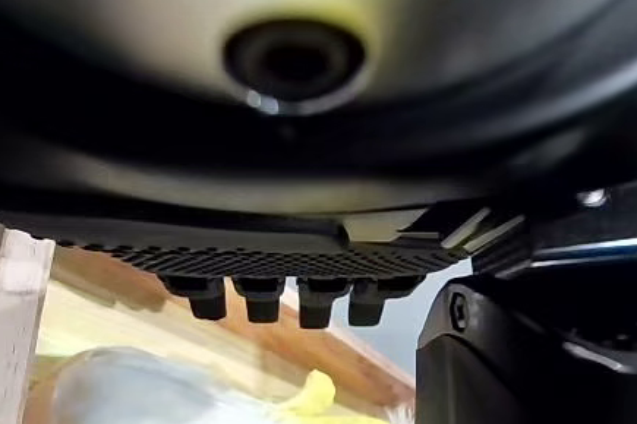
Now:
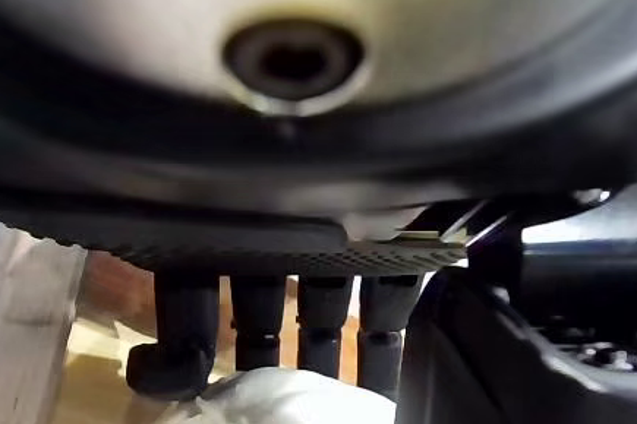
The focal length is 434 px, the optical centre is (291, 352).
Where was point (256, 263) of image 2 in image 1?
on the gripper
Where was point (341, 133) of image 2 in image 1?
on the gripper
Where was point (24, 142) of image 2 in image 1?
on the gripper
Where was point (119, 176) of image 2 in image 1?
on the gripper
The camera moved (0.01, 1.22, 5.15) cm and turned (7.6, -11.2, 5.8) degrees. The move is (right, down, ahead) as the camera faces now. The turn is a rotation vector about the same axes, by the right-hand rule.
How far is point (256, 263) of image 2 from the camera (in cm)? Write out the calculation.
In image 1: it moves with the camera, so can't triangulate
Depth ≈ 8.5 cm
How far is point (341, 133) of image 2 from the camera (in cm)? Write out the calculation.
In image 1: it moves with the camera, so can't triangulate
Depth ≈ 4.5 cm
